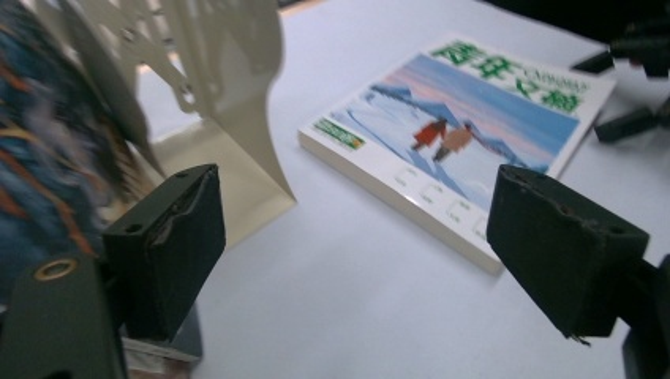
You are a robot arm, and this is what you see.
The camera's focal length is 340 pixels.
(1) whats closer to the camera the surface at 16,255 or the surface at 191,111
A) the surface at 16,255
B) the surface at 191,111
Solution: A
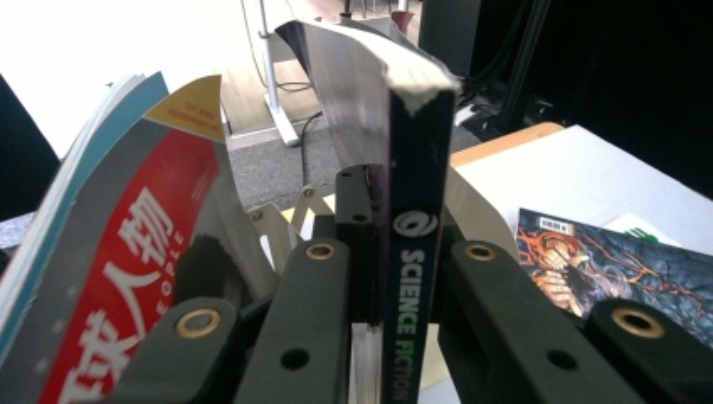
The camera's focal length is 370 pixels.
(2) whats closer to the camera the surface at 285,175 or the surface at 451,325
A) the surface at 285,175
B) the surface at 451,325
Solution: B
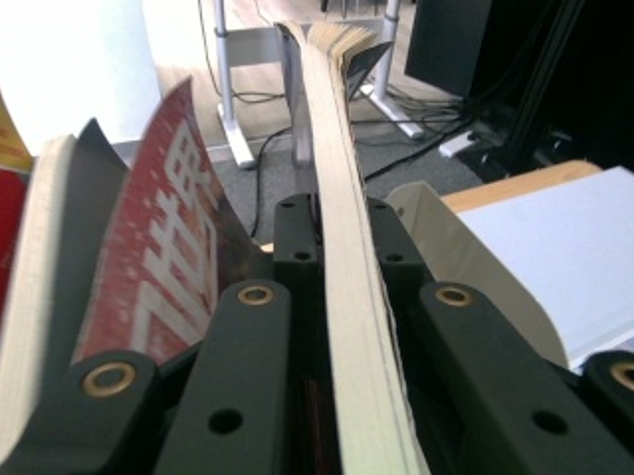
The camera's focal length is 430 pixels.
(3) whats closer to the camera the surface at 549,131 or the surface at 211,76
A) the surface at 549,131
B) the surface at 211,76
Solution: A
